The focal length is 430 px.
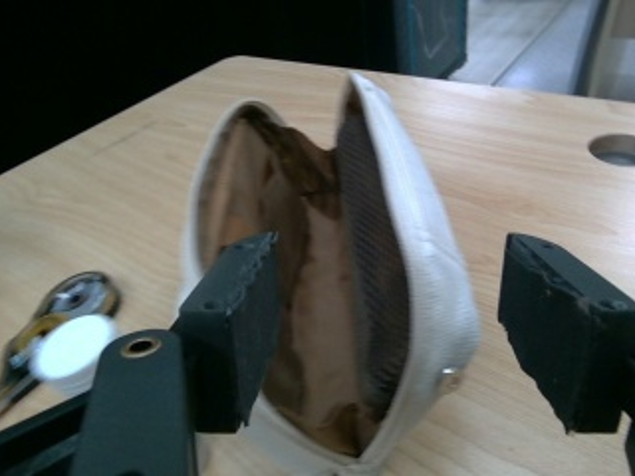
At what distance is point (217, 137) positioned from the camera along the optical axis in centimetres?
22.4

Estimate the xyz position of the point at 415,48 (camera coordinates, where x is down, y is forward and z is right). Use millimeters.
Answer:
(-686, 1531, 356)

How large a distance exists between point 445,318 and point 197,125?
1.441ft

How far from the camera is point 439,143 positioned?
380mm

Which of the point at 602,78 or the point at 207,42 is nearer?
the point at 207,42

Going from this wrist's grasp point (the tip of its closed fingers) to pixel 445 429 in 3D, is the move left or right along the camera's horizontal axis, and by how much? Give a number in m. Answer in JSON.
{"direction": "right", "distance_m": 0.041}

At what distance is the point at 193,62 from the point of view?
1.127 m

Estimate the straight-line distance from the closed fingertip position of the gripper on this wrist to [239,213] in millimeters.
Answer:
112

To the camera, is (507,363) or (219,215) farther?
(507,363)

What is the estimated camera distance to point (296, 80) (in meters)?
0.552

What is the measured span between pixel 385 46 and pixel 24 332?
1379 mm

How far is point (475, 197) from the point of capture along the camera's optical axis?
0.315 meters

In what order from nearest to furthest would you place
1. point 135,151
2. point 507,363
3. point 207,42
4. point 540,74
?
point 507,363 < point 135,151 < point 207,42 < point 540,74

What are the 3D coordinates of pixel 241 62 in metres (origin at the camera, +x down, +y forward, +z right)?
(-0.256, 0.640, -0.110)

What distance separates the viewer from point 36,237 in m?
0.388

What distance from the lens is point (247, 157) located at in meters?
0.251

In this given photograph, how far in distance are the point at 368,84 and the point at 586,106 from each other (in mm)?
274

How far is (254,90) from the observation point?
548mm

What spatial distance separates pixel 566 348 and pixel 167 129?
0.504 meters

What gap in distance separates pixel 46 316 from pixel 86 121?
2.606ft

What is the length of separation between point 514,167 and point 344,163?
0.161 m

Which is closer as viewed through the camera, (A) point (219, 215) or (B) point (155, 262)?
(A) point (219, 215)

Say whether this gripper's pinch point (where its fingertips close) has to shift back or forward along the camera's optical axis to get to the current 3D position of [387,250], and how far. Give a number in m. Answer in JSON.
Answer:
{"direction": "forward", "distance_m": 0.084}

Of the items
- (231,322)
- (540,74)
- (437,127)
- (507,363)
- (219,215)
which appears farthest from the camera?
(540,74)

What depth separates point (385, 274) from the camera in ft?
0.627

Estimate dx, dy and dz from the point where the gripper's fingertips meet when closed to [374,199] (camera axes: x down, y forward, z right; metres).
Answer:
(-0.026, 0.104, 0.010)

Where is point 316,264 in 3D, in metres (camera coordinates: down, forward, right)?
(0.017, 0.279, 0.000)
